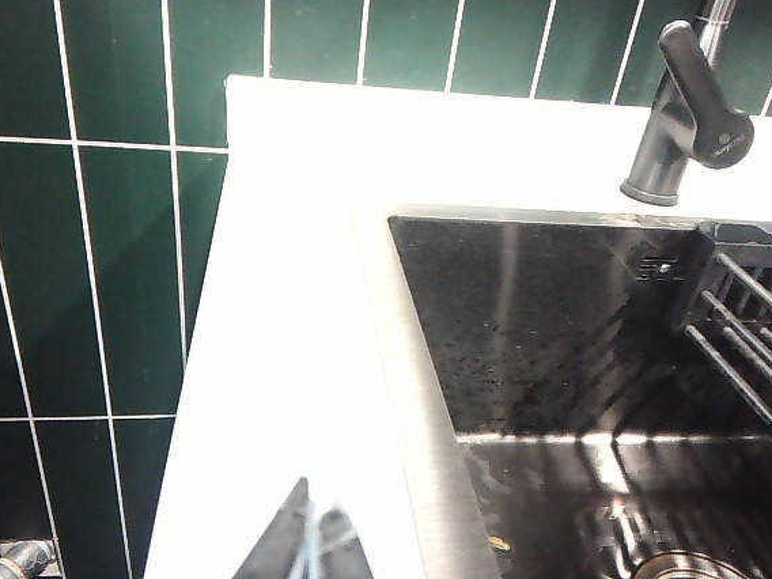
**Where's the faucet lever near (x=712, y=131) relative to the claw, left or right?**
right

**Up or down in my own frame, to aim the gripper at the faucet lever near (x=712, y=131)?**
down

